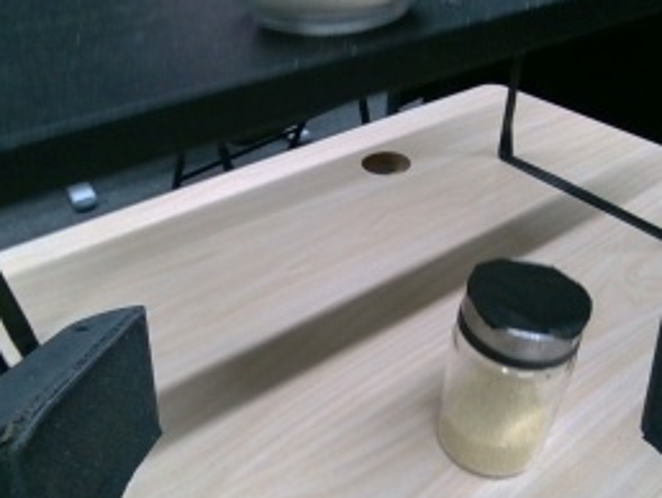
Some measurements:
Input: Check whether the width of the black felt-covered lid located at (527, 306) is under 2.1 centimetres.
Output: No
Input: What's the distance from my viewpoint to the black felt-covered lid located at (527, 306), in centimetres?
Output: ~24.1 centimetres
